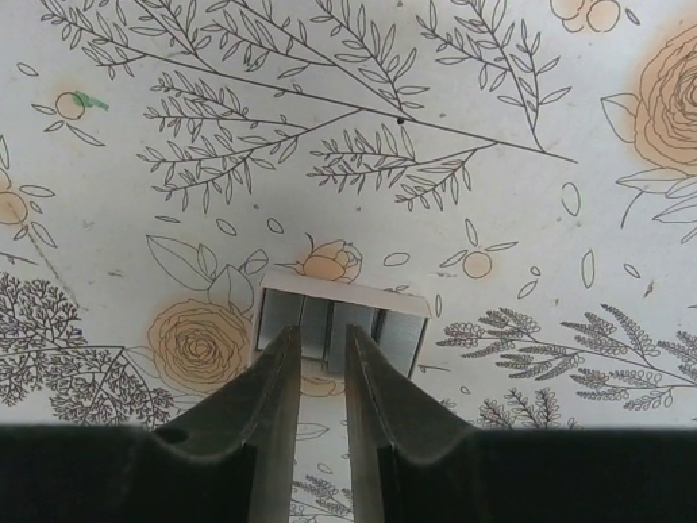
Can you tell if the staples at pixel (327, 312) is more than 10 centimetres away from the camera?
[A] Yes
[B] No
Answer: [A]
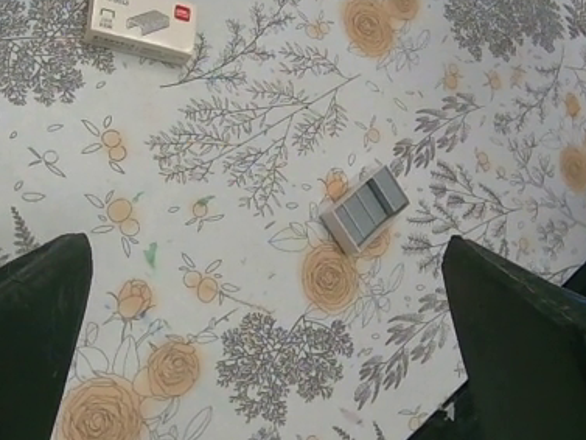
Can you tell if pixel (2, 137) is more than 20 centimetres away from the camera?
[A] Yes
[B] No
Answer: [A]
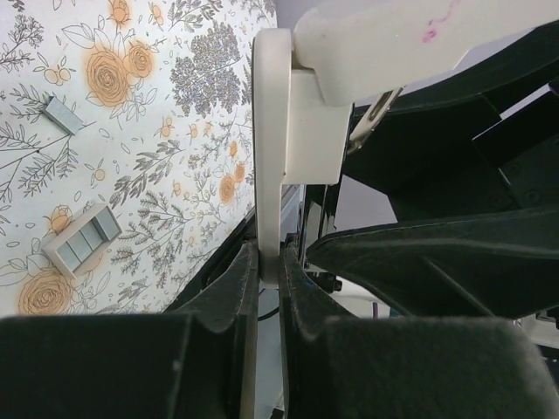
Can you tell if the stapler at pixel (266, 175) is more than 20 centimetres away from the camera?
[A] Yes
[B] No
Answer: [B]
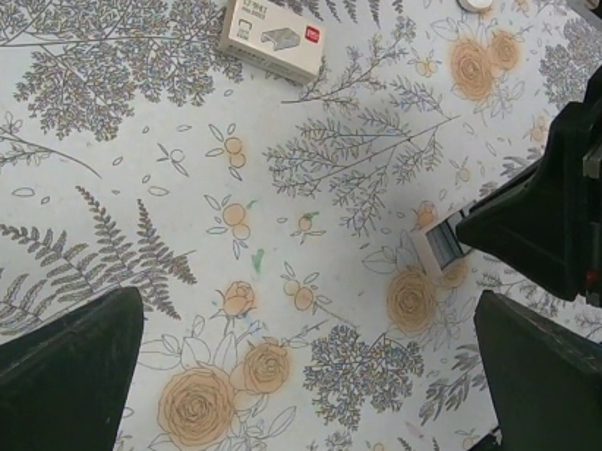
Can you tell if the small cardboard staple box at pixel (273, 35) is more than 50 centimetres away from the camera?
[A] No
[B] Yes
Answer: [A]
